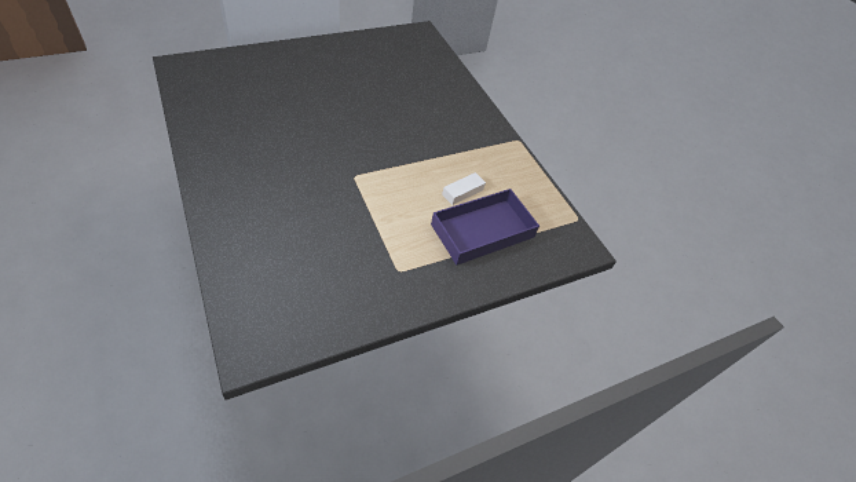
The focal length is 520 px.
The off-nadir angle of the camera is 38°.
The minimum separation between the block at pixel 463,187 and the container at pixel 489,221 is 3 cm.
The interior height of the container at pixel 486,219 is 3 cm.
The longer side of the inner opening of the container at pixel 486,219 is 18 cm.
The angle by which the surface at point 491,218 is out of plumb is 90°.
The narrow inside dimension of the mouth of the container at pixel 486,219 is 10 cm.
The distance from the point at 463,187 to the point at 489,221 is 9 cm.
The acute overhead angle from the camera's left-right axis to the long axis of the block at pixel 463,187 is 36°.
